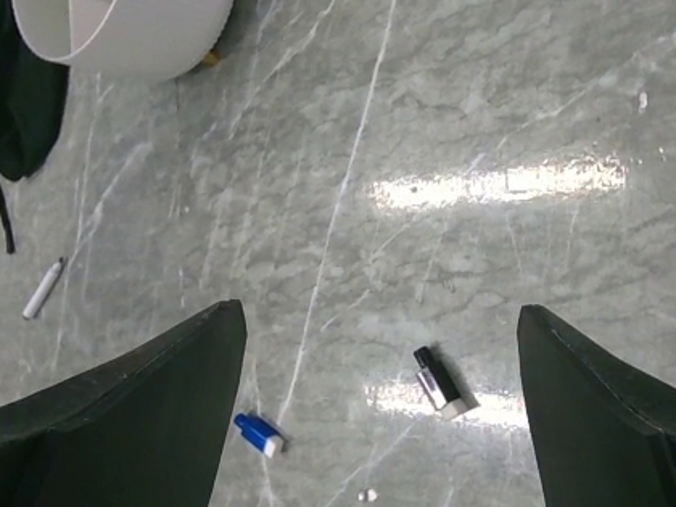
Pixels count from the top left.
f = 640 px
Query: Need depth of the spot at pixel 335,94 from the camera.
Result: Around 39.1 cm.
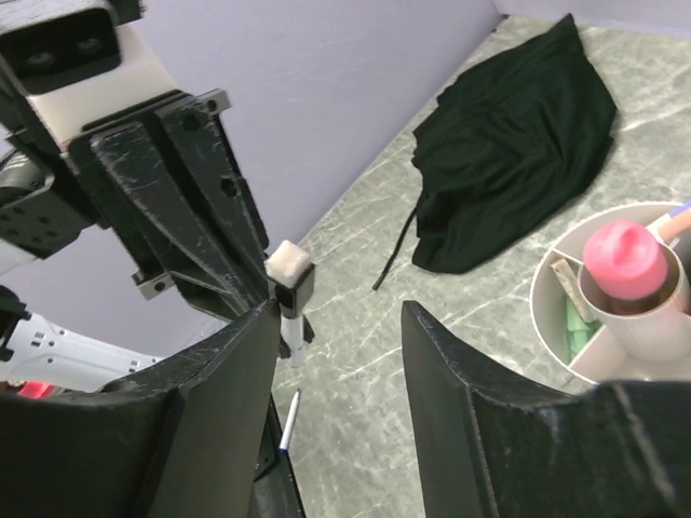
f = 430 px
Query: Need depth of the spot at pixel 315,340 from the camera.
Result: Around 64.9 cm.
